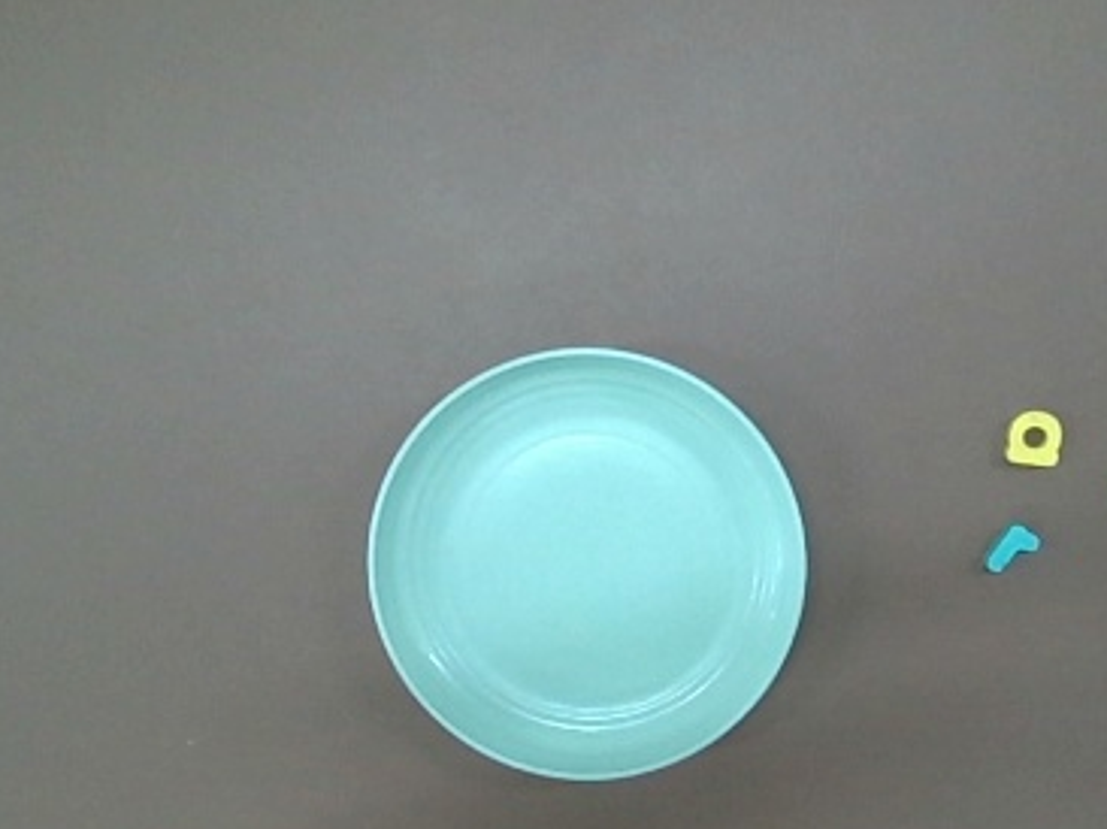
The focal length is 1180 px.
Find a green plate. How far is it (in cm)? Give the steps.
Location: (591, 561)
Endpoints: (490, 369), (685, 759)
Apparent size = sqrt((685 - 490)^2 + (759 - 369)^2) = 436 px
Real size: about 19.9 cm
Distance = focal length * real size / apparent size = 1180 * 19.9 / 436 = 53.9 cm
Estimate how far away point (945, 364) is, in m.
0.545
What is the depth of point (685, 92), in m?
0.527
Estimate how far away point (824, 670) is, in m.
0.563
